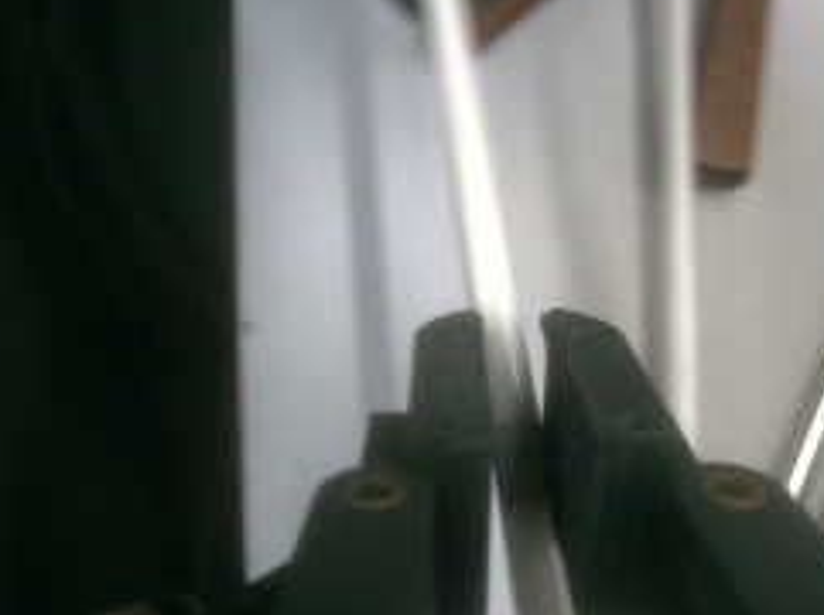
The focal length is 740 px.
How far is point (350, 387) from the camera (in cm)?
16.5
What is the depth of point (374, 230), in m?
0.17
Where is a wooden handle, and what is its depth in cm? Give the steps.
Location: (726, 104)
Endpoints: (704, 42), (762, 49)
Size in pixels = √((762 − 704)² + (49 − 42)²) = 58 px
Physical size ≈ 1.4 cm
Depth = focal length × physical size / size in pixels = 740 × 1.4 / 58 = 17.9 cm
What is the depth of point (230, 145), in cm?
18.0
